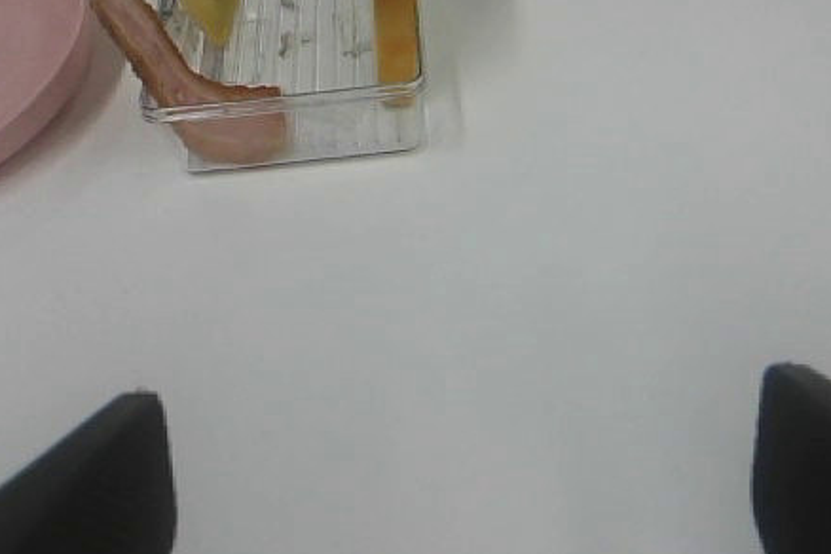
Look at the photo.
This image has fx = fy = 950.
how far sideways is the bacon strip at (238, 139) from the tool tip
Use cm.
left 9.7 centimeters
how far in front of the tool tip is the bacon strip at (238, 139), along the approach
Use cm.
about 34.1 centimeters
